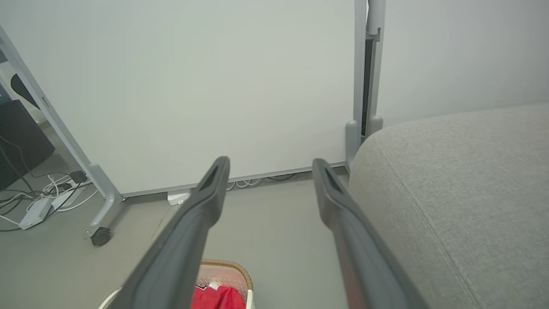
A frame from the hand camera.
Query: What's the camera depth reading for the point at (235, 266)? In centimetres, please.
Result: 42.4
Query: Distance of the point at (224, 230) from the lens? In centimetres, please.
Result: 70.4
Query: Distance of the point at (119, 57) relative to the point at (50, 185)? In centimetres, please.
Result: 104.8
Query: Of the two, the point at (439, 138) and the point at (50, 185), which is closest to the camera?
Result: point at (439, 138)
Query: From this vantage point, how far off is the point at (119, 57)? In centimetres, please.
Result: 57.1
